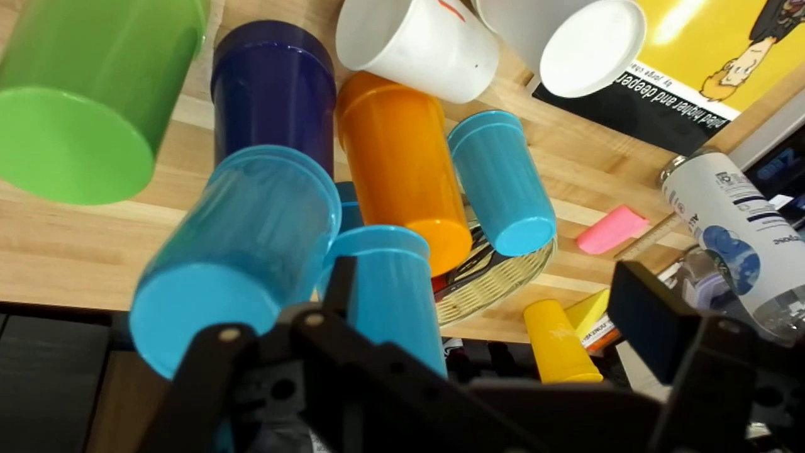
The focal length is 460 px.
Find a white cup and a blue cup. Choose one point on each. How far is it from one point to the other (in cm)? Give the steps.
White cup: pixel (417, 41), depth ≈ 27.3 cm
Blue cup: pixel (493, 162), depth ≈ 38.7 cm
Difference across the image ≈ 8.7 cm
Depth difference = 38.7 - 27.3 = 11.4 cm
Distance = sqrt(difference across the image^2 + depth difference^2) = sqrt(8.7^2 + 11.4^2) = 14.3 cm
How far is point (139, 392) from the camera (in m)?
1.96
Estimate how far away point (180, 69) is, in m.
0.24
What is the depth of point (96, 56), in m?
0.19
